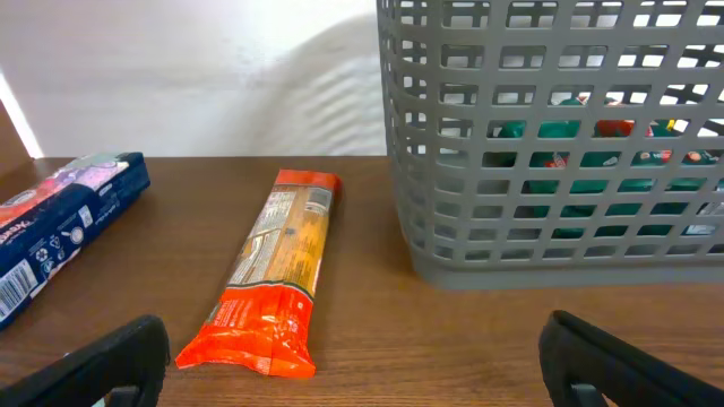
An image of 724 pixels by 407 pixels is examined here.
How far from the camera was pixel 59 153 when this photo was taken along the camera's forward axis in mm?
625

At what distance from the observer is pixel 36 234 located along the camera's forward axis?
33.0cm

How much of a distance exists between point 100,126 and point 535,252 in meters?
0.670

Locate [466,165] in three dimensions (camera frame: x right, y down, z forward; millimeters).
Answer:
(71, -27, 251)

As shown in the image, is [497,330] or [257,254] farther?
[257,254]

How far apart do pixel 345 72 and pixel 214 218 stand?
0.289 meters

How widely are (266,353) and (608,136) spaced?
0.282 m

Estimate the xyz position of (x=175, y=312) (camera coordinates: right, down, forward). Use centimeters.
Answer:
(-16.5, 9.5, 32.3)

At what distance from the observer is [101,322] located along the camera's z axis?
312 mm

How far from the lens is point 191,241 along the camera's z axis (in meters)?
0.415

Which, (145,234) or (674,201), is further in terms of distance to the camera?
(145,234)

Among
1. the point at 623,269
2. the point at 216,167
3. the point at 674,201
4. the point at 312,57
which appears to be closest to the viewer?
the point at 674,201

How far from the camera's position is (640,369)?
0.065m

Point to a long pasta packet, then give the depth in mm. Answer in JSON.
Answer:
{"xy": [272, 271], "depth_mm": 313}

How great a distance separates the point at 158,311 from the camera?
0.323 metres

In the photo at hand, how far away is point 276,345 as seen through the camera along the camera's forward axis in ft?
0.860

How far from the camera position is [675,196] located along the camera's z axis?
0.884 feet

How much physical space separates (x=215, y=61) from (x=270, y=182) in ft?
0.665
